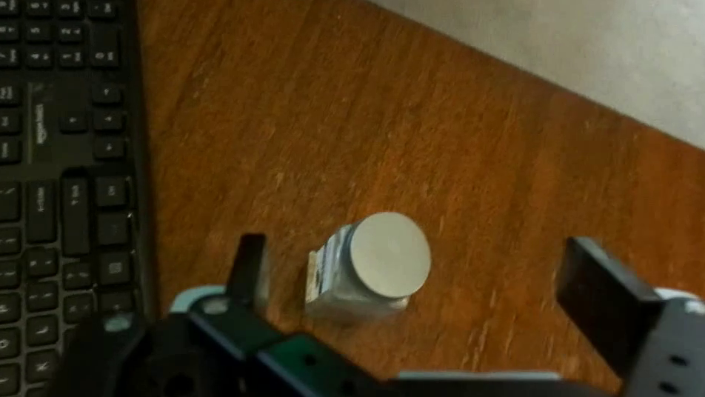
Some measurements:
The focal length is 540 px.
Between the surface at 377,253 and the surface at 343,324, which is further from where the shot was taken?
the surface at 343,324
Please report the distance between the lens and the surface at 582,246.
15.3 centimetres
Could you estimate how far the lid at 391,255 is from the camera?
26.5 centimetres
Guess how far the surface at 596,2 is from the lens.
159.4 centimetres
